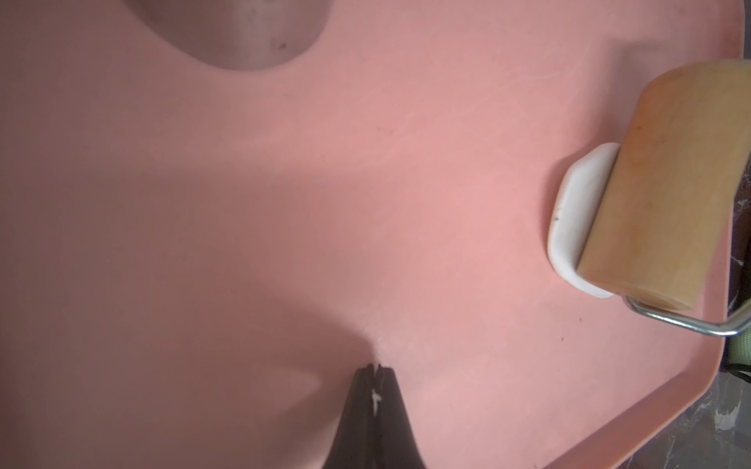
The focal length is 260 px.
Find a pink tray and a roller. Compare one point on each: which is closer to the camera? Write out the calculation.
Pink tray: pixel (256, 231), depth ≈ 8.0 cm
Roller: pixel (642, 209), depth ≈ 11.2 cm
Comparison: 8.0 < 11.2
Closer: pink tray
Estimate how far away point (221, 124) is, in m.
0.074
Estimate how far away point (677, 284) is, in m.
0.103
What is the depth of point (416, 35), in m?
0.094
